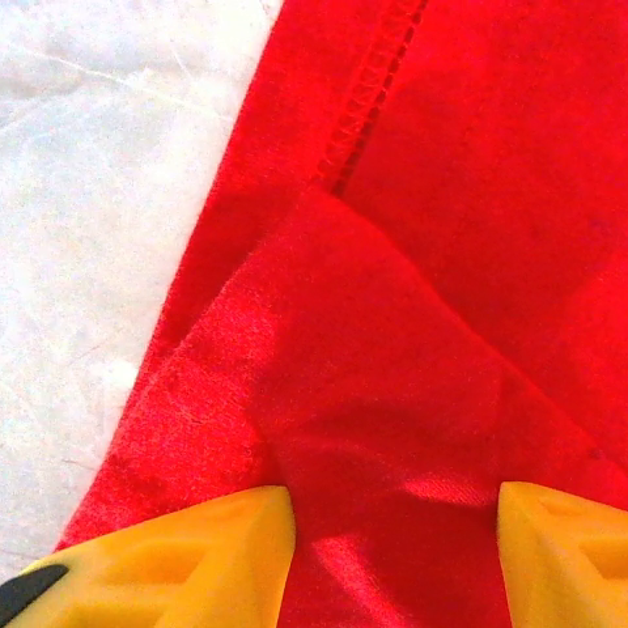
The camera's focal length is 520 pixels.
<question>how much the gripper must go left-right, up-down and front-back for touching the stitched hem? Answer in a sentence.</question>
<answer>In gripper coordinates, the offset from the fingertips to the stitched hem is 0.3 centimetres left, 6.9 centimetres up and 1.6 centimetres forward.</answer>
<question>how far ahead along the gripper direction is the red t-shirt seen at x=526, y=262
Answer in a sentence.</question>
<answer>Along the gripper's pointing direction, the red t-shirt lies ahead of the fingertips by 1.3 centimetres.</answer>
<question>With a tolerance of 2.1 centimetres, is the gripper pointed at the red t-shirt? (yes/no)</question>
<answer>No</answer>
